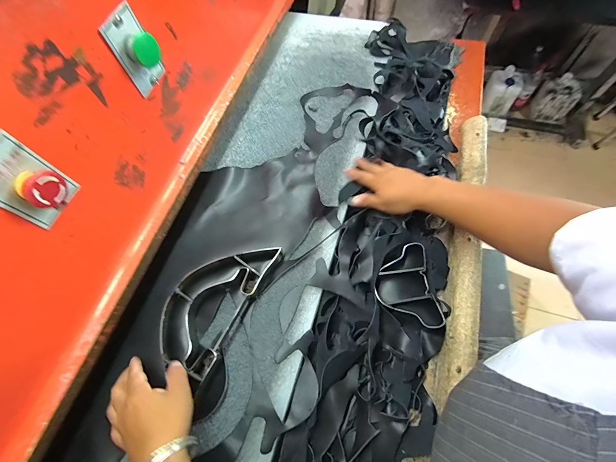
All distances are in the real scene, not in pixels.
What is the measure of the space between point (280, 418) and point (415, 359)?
0.669 feet

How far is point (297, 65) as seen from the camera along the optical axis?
2.344ft

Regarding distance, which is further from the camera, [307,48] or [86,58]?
[307,48]

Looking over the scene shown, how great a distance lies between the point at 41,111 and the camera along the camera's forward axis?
0.946 ft

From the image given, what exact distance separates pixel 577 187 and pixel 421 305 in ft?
6.93

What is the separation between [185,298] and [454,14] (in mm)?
2307

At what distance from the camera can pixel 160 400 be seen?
33.4 cm

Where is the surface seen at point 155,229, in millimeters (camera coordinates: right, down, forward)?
(-243, -2, 458)

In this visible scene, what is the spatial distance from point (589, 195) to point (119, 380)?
2.56m

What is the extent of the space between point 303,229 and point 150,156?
0.27m

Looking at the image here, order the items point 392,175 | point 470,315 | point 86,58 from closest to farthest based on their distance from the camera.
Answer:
point 86,58 → point 470,315 → point 392,175

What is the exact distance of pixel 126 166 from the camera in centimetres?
40.0

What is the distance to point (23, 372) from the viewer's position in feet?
1.11

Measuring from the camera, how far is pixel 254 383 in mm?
413

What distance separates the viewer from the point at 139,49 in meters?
0.36

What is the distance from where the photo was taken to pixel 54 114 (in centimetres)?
29.9

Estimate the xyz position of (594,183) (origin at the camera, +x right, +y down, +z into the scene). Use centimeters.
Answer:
(184.0, -30.8, 184.0)

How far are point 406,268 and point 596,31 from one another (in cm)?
220.5

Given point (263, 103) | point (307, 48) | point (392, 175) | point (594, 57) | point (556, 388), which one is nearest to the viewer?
point (556, 388)

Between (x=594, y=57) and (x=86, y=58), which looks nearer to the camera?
(x=86, y=58)

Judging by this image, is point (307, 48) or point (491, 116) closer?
point (307, 48)

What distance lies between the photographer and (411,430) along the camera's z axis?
38.7cm

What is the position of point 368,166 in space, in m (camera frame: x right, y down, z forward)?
(0.114, -0.122, 0.537)
